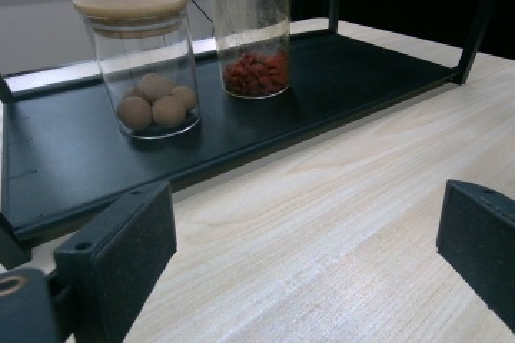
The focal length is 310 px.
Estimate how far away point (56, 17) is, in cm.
125.8
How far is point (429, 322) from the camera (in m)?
0.127
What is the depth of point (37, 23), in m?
1.235
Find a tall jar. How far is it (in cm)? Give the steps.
Location: (138, 27)
Edges: (101, 71), (191, 58)
Size in the image = sqrt((191 - 101)^2 + (71 - 58)^2) = 91 px
True size ≈ 5.8 cm
Distance = focal length * true size / size in the image = 310 * 5.8 / 91 = 19.8 cm
